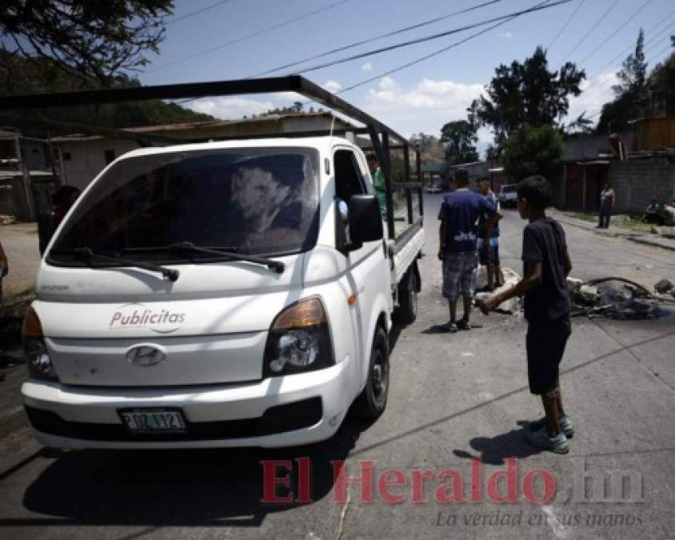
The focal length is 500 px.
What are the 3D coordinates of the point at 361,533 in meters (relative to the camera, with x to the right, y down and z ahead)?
(0.12, 1.36, 2.61)

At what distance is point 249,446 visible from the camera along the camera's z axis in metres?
2.70

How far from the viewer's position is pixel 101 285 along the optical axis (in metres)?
2.84

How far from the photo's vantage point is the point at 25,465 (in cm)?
354

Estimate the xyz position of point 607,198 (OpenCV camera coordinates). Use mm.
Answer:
(10291, -2744, 19219)

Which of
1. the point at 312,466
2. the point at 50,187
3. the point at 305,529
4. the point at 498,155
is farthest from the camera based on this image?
the point at 498,155

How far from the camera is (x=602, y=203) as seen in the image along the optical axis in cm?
1938

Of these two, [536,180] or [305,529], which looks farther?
[536,180]

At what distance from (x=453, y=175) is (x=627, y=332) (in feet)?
8.75

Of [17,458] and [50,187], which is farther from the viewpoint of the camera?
[50,187]

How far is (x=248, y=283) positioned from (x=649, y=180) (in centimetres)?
2421

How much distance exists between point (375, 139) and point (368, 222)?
1921mm

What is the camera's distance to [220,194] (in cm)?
320

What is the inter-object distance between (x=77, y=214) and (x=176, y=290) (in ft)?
3.82

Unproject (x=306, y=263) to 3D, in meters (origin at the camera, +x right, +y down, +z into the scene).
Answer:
(-0.17, -0.04, 2.81)

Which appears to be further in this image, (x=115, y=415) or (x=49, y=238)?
(x=49, y=238)

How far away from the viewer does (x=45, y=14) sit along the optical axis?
771 centimetres

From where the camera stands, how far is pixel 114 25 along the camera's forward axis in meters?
8.44

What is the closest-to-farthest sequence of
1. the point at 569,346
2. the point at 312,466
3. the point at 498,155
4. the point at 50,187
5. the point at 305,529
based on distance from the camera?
1. the point at 305,529
2. the point at 312,466
3. the point at 569,346
4. the point at 50,187
5. the point at 498,155

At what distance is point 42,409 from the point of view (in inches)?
110

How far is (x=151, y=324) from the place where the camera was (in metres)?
2.66

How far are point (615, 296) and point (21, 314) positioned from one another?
8.55m

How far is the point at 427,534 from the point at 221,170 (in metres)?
2.47
